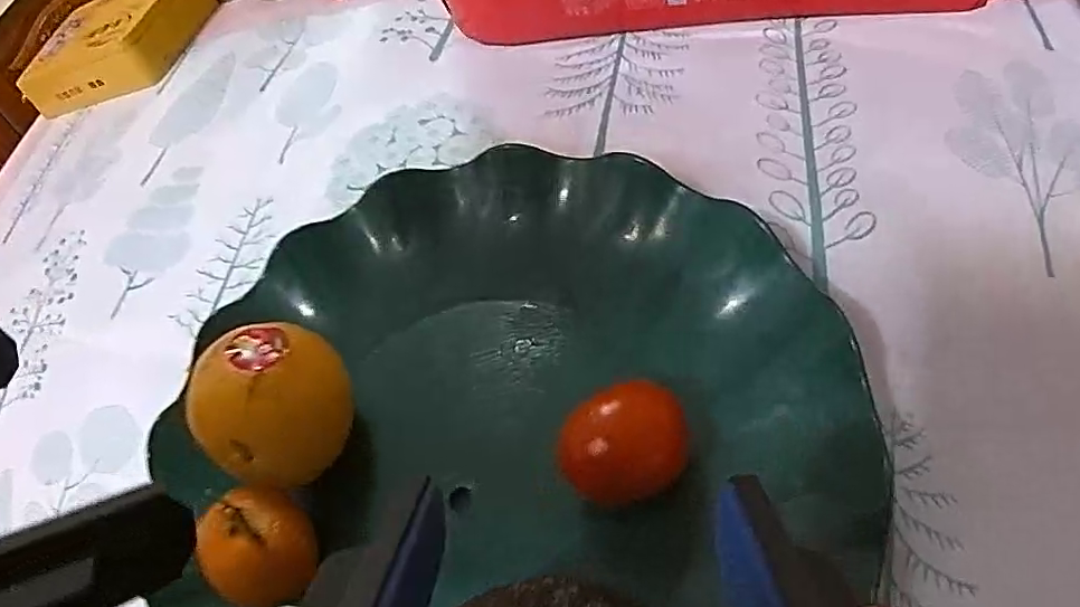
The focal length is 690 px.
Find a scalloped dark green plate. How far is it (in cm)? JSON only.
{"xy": [485, 293], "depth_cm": 24.0}
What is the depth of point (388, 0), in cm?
38.2
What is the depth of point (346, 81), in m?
0.343
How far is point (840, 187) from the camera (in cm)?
24.1
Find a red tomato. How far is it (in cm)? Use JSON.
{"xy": [622, 444], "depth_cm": 17.8}
